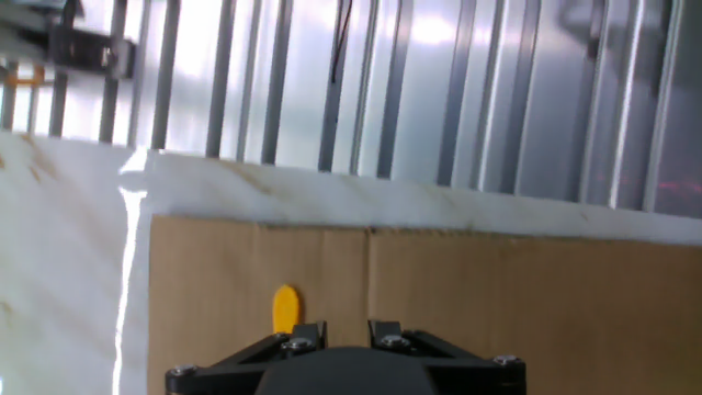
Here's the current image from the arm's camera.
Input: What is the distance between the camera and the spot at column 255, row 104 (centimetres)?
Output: It's about 32.6 centimetres away.
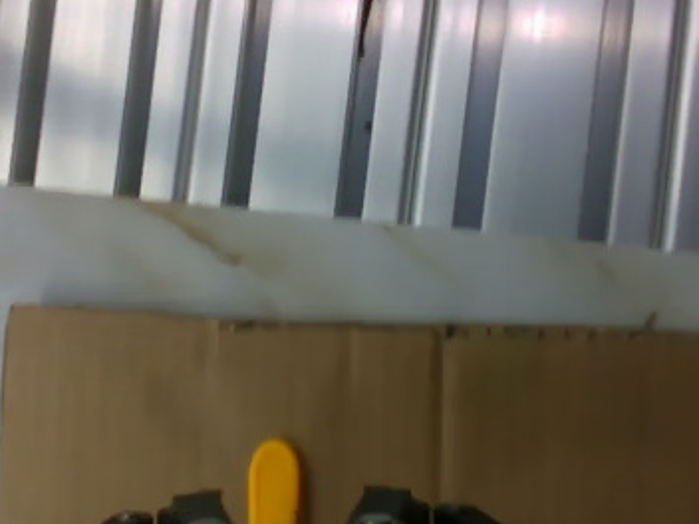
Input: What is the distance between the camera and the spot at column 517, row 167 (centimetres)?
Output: It's about 29.9 centimetres away.
